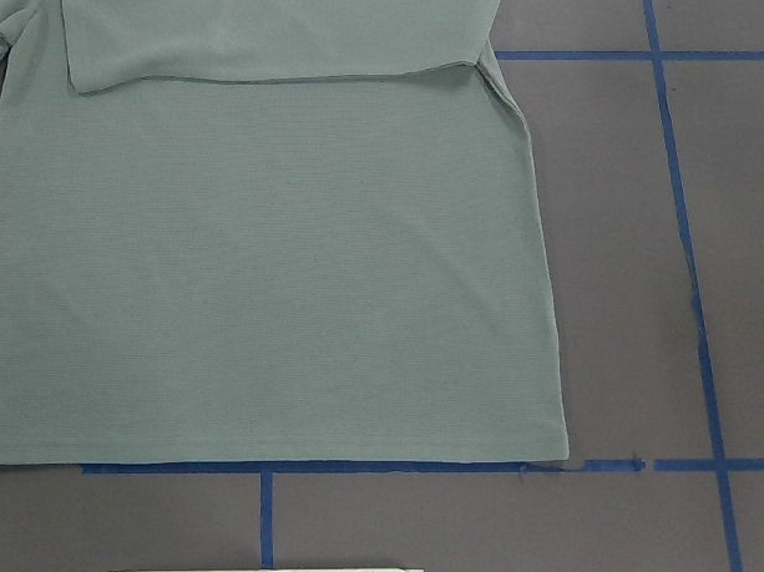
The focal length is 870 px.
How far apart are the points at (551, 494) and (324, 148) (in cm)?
37.2
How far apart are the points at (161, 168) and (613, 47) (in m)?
0.481
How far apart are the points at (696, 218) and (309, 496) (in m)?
0.450
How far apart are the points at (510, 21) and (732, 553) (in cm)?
52.9
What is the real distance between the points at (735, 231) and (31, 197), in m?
0.676
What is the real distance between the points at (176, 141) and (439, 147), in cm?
25.9
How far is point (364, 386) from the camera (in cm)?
78.3
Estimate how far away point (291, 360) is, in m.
0.787
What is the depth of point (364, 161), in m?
0.855
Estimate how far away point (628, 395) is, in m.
0.786
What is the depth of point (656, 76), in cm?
89.5
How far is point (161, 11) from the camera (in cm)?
91.0
